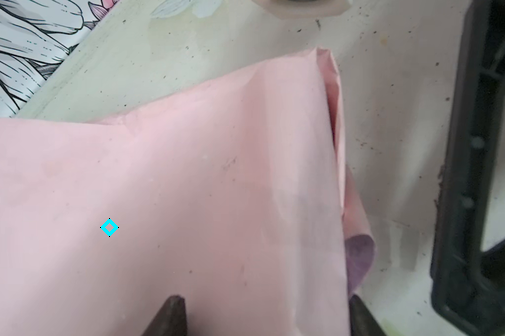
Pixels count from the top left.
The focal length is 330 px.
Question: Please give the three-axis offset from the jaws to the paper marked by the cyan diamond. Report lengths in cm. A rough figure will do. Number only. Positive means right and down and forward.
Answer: (-5, -1, 3)

